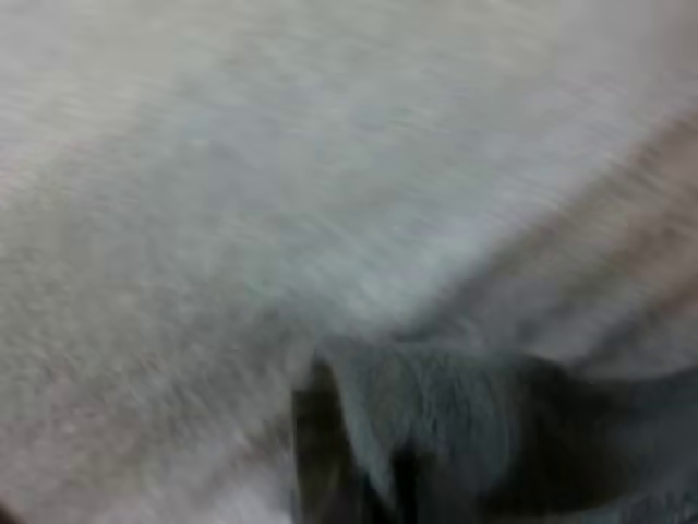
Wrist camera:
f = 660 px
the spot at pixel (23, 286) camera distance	28.4 centimeters
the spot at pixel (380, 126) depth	32.2 centimeters
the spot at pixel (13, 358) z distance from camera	27.6 centimeters
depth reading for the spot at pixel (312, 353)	29.6 centimeters
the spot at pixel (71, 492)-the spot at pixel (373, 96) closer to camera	The spot at pixel (71, 492)
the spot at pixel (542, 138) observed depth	33.3 centimeters
